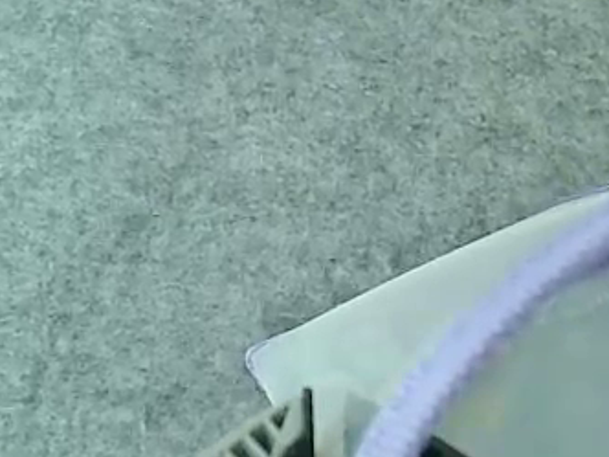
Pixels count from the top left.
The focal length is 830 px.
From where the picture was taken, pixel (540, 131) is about 283 mm away.
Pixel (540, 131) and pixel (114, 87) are 141 mm apart.
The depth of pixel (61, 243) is 250 mm.
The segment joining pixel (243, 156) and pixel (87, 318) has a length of 68 mm.
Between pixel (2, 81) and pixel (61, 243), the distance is 54 mm.
